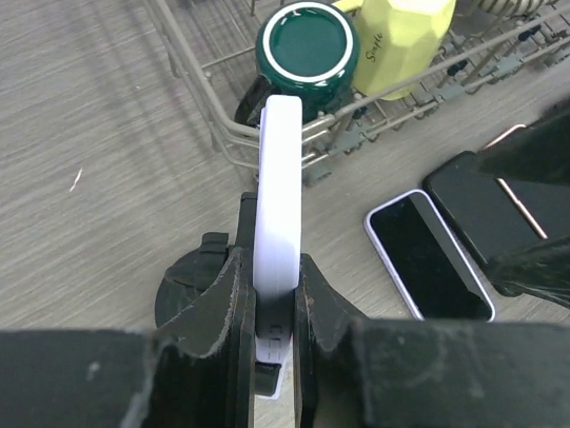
Prompt: Check which of point x=18, y=24 and point x=361, y=113 is farther from the camera.
Response: Point x=18, y=24

Prompt: How far into the scene is point x=3, y=272, counting from the camera in centimetres?
Response: 36 centimetres

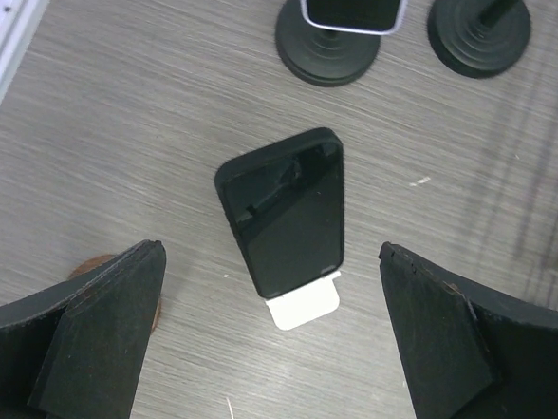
Prompt: How far into the scene is point x=226, y=225, counting from the camera in centimetres?
Response: 37 centimetres

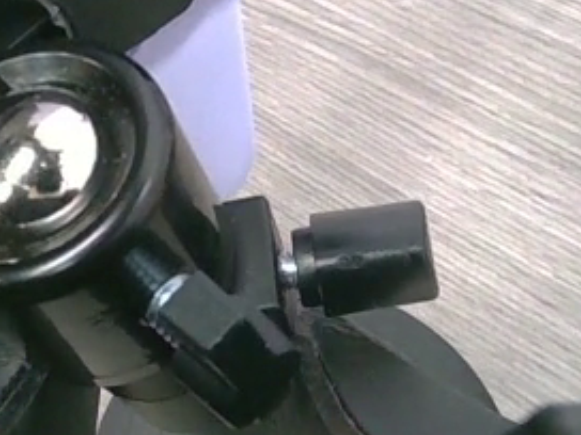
Prompt: How far into the scene is point x=180, y=239, counting from the camera in centimetres?
Response: 8 centimetres

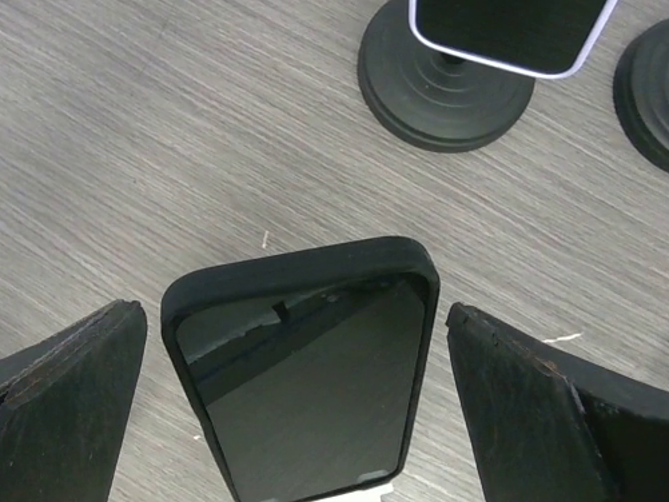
Prompt: How far into the scene is point x=510, y=210, counting from the camera in centimetres?
Response: 33 centimetres

